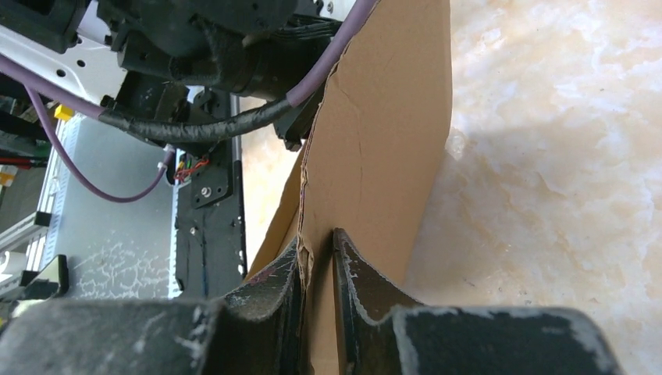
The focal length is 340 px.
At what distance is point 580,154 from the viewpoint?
0.829ft

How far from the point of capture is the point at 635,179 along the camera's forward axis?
23.1 cm

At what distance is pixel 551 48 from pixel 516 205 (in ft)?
0.465

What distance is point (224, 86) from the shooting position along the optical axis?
0.195m

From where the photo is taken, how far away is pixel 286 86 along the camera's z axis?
8.38 inches

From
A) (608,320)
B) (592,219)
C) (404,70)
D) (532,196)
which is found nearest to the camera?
(404,70)

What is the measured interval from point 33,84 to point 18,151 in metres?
3.690

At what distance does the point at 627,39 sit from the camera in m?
0.260

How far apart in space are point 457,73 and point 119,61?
282mm

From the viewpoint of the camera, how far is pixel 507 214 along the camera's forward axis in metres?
0.266

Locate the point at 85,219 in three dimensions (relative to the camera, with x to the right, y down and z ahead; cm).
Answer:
(-44.7, 5.3, 60.8)

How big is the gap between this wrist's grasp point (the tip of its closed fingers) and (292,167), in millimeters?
257

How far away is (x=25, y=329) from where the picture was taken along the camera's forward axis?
32 millimetres

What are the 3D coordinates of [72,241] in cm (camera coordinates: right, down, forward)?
(-47.3, 9.3, 60.9)

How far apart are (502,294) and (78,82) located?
16.61 inches

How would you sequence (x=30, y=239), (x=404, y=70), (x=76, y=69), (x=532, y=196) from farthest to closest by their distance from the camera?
(x=30, y=239) > (x=76, y=69) > (x=532, y=196) > (x=404, y=70)

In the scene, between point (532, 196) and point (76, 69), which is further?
point (76, 69)

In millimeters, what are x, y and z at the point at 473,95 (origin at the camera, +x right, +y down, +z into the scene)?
(131, -87, 311)

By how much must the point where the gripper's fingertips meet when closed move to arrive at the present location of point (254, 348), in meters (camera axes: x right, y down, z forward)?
(-0.007, 0.003, -0.100)

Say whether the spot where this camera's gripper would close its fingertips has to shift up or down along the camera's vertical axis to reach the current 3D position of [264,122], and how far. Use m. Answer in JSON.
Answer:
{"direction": "up", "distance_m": 0.058}

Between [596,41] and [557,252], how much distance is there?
6.93 inches

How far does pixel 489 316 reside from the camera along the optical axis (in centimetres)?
3.3

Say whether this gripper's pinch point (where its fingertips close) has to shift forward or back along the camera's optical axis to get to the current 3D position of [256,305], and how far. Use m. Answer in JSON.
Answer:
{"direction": "back", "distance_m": 0.078}

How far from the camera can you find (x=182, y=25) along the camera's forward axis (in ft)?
0.426

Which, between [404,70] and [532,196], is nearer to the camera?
[404,70]

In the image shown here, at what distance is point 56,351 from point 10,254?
958mm

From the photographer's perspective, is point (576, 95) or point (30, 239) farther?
point (30, 239)
